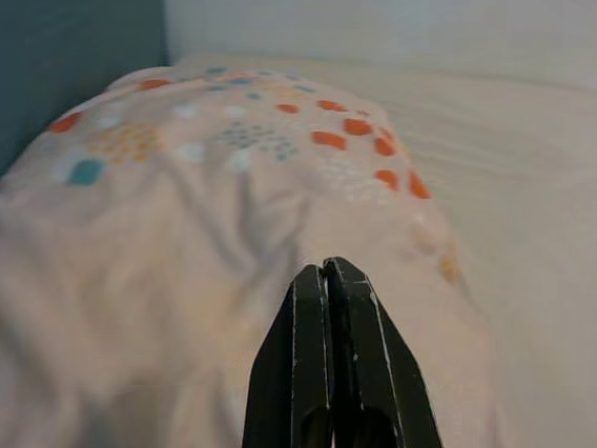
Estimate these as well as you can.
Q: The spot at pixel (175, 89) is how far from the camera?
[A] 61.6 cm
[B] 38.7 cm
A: B
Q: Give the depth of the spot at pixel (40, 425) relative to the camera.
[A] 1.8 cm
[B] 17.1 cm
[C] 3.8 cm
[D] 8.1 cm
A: B
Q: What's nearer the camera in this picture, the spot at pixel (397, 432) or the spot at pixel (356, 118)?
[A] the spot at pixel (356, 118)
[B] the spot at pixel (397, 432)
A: B
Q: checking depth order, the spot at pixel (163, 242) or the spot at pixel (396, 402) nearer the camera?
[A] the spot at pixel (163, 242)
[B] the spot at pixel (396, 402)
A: B
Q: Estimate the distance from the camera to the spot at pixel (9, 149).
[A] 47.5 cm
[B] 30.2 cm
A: B
